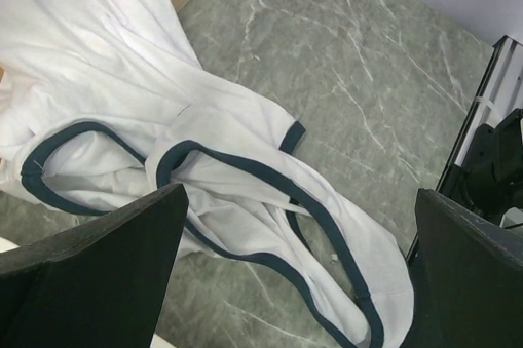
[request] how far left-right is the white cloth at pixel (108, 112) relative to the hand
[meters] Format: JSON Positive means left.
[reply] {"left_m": 0.204}
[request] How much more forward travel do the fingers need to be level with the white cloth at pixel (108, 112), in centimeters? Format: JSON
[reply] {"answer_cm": 19.8}
